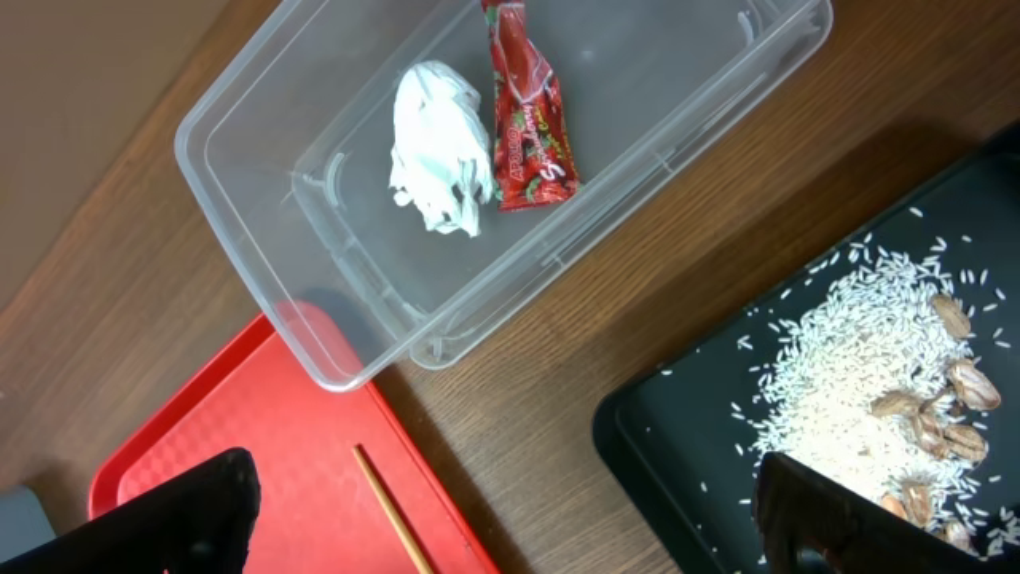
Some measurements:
What's the depth of the white tissue in this frame?

approx. 0.318 m

How broad is the white tissue?

approx. 0.061 m

Find the distance between the red wrapper and the camera.

approx. 0.311 m

What distance separates the black tray seen at (666, 429) from the red wrapper seen at (536, 172)?

approx. 0.171 m

